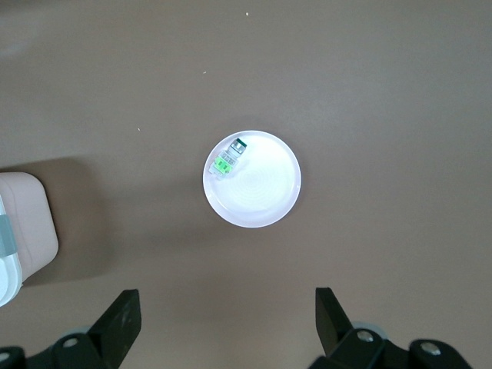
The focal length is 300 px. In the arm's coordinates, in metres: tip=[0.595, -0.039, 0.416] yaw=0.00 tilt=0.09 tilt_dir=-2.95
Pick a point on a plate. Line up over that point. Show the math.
Plate: at (258, 192)
Going straight down, the gripper lands at: (258, 187)
Offset right in the picture ≈ -0.001 m
Offset up in the picture ≈ -0.009 m
Picture right, in the arm's axes = (cos(yaw), sin(yaw)) = (cos(0.00), sin(0.00)) = (1.000, 0.000)
Picture up, in the arm's axes = (-sin(yaw), cos(yaw)) = (0.000, 1.000)
Move = offset right * picture right + offset up * picture up = -0.001 * (1.000, 0.000) + (-0.009) * (0.000, 1.000) = (-0.001, -0.009) m
Target = tip + move = (0.595, -0.039) + (-0.001, -0.009) = (0.594, -0.048) m
Distance to move = sqrt((-0.001)^2 + (-0.009)^2) = 0.009 m
Lined up already (within 0.02 m)? 0.009 < 0.02, so yes
